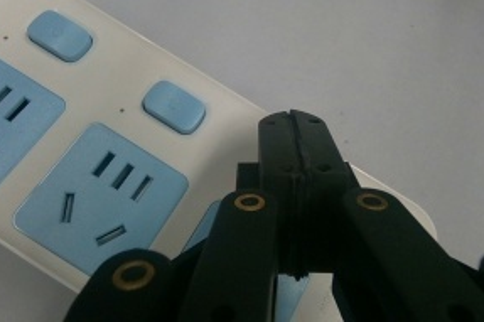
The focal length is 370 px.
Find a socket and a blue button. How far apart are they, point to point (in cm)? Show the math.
Socket: at (95, 211), depth ≈ 10.0 cm
Blue button: at (56, 34), depth ≈ 11.4 cm
Offset across the image ≈ 5.5 cm
Depth offset = 11.4 - 10.0 = 1.4 cm
Distance = sqrt(offset across the image^2 + depth offset^2) = sqrt(5.5^2 + 1.4^2) = 5.7 cm
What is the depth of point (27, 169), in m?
0.100
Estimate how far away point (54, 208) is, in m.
0.098
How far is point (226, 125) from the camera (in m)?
0.115
